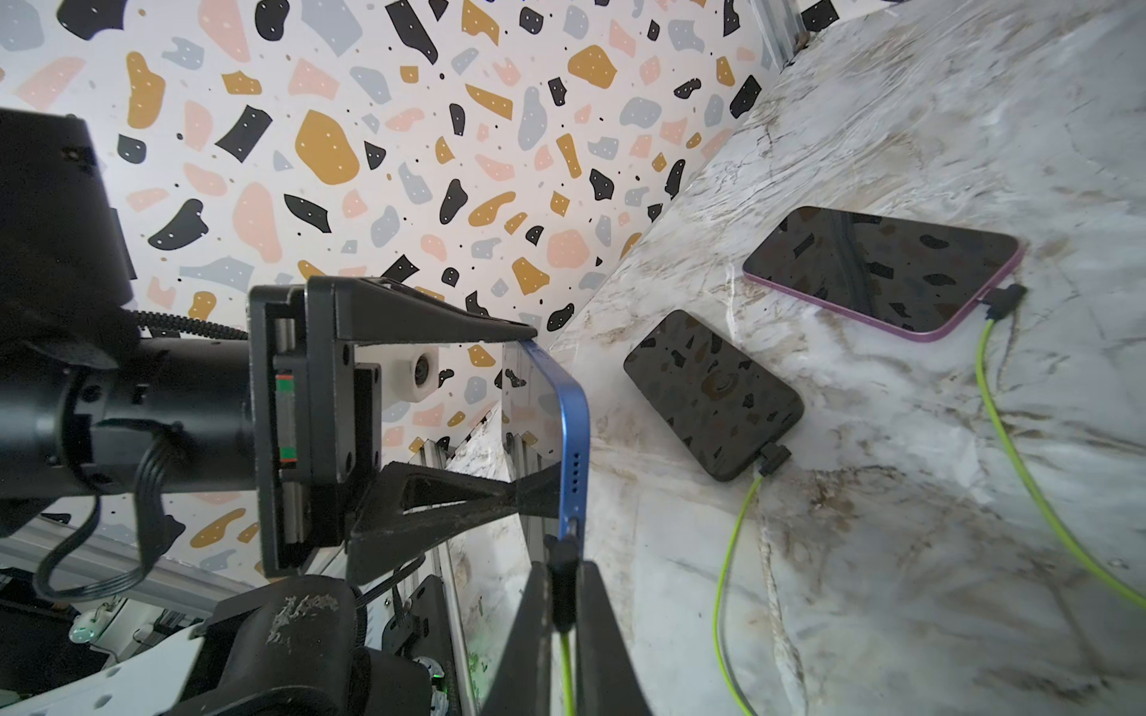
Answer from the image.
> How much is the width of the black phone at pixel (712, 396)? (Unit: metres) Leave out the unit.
0.071
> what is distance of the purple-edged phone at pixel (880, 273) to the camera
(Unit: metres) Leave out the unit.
0.251
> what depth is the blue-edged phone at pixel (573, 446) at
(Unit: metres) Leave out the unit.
0.098
